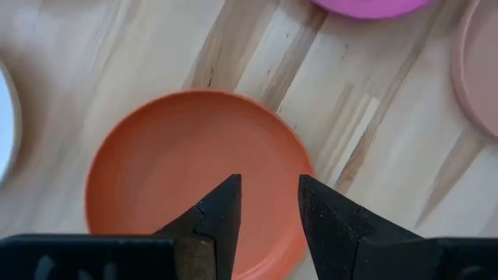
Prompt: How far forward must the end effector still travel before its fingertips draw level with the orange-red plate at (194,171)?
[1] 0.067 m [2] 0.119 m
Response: [2]

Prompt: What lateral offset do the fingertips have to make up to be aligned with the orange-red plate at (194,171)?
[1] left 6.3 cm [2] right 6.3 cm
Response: [1]

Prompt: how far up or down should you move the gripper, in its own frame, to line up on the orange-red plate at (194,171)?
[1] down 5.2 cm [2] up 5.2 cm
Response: [1]

